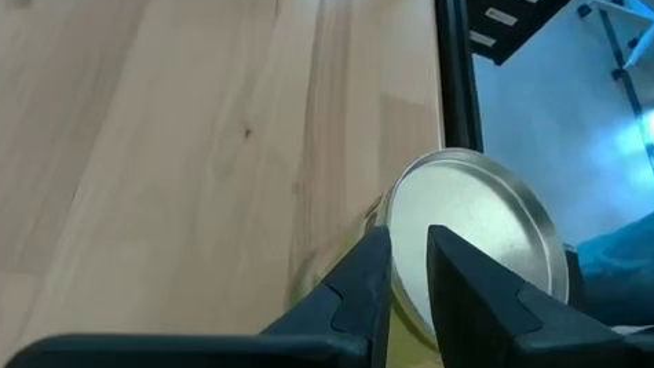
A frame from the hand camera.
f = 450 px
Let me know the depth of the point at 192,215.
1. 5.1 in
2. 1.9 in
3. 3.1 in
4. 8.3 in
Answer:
4.
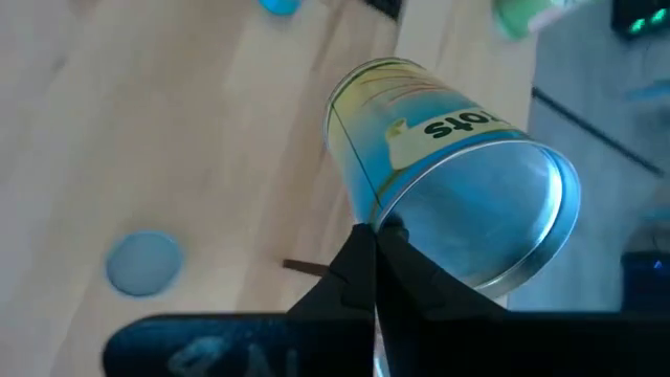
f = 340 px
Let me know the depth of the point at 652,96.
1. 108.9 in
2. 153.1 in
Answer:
1.
